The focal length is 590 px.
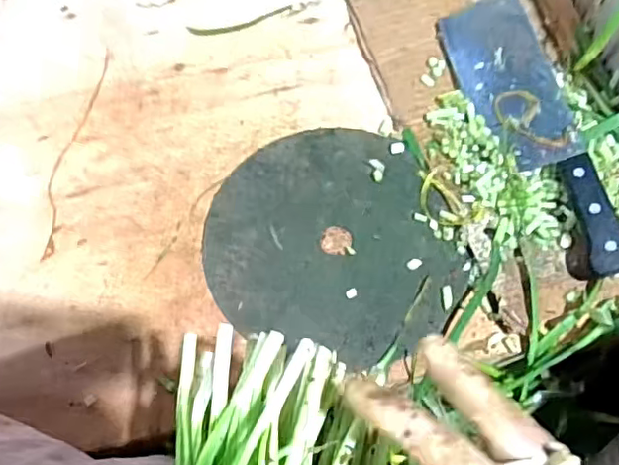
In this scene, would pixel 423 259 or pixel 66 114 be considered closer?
pixel 423 259

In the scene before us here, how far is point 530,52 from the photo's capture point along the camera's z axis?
0.528 metres

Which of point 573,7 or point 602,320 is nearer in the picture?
point 602,320

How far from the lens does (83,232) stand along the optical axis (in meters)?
0.483

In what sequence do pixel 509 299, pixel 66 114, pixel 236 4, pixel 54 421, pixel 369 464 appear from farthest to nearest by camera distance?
pixel 236 4 > pixel 66 114 > pixel 509 299 > pixel 54 421 > pixel 369 464

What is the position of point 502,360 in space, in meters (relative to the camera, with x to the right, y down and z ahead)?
(0.148, 0.100, 0.447)

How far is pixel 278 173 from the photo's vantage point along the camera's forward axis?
50.8cm

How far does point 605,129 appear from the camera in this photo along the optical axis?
0.505 metres

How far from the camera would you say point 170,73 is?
555 millimetres

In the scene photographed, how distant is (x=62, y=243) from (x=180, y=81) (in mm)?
179

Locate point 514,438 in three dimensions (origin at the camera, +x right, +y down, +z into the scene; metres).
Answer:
(0.081, 0.082, 0.224)

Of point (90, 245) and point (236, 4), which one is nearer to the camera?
point (90, 245)

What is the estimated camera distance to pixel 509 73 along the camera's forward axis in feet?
1.728

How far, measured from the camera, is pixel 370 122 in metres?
0.533

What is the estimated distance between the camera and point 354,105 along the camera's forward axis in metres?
0.541

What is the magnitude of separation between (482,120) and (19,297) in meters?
0.402

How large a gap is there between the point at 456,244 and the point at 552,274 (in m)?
0.076

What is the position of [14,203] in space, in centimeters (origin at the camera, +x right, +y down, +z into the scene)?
(-24.3, -2.0, 49.2)

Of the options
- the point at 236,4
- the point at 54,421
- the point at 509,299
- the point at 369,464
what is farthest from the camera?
the point at 236,4

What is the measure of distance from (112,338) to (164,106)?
8.37 inches

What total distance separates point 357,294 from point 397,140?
14.3 cm

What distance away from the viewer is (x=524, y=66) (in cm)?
52.5

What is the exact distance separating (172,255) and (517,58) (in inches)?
12.98
